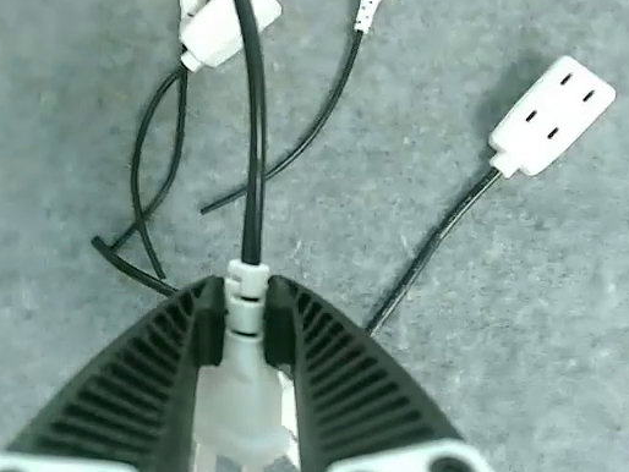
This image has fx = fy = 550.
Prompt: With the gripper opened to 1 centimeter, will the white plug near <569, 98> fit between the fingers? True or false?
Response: False

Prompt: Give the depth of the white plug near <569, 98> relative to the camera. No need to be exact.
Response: Approx. 24 centimeters

